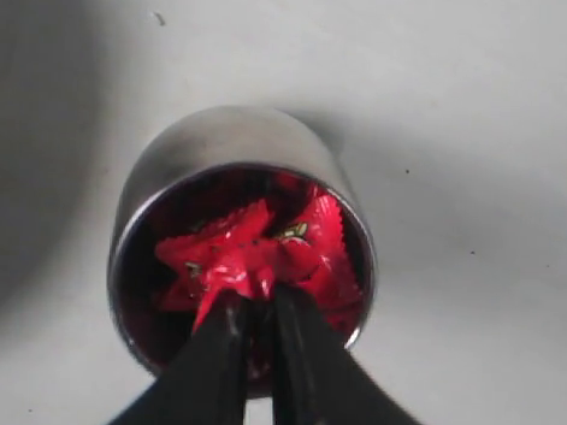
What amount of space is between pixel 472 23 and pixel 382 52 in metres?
0.033

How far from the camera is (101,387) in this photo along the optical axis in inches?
9.64

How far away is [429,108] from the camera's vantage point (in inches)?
8.56

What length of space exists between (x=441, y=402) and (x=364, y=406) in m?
0.204

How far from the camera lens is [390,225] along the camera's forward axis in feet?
0.763

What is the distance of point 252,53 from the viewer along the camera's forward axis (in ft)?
0.666

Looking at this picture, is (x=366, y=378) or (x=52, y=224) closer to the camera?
(x=366, y=378)

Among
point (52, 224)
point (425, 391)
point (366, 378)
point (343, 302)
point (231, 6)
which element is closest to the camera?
point (366, 378)

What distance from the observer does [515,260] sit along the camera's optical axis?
0.244m

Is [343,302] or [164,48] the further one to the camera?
[164,48]

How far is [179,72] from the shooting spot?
20.3 centimetres

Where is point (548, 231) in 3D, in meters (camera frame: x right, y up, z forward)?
(0.105, -0.007, 0.241)

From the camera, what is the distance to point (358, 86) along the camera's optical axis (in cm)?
21.1

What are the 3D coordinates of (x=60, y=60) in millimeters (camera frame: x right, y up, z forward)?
(-75, 51, 197)

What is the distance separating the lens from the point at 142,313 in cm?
15.5

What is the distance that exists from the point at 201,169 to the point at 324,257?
0.042 m

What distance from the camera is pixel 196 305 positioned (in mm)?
158

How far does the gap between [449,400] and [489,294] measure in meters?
0.052

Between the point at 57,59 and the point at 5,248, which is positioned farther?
the point at 5,248

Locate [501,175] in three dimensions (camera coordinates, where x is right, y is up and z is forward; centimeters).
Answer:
(8.3, 1.4, 23.0)

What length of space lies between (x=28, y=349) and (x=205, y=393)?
0.595ft

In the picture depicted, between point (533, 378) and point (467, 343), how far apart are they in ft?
0.119

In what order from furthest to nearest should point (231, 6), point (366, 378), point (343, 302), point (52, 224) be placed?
point (52, 224) > point (231, 6) > point (343, 302) > point (366, 378)
